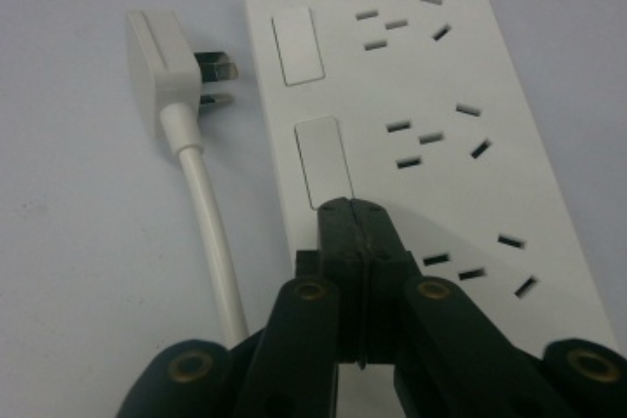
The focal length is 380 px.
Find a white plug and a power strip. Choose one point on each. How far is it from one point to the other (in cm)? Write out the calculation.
White plug: at (169, 72), depth ≈ 12.0 cm
Power strip: at (403, 131), depth ≈ 11.9 cm
Gap in the image plane ≈ 7.6 cm
Depth gap = 12.0 - 11.9 = 0.1 cm
Total distance = √(gap in the image plane² + depth gap²) = √(7.6² + 0.1²) = 7.6 cm
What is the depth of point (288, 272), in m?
0.137
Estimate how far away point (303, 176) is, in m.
0.119
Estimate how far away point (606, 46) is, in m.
0.147
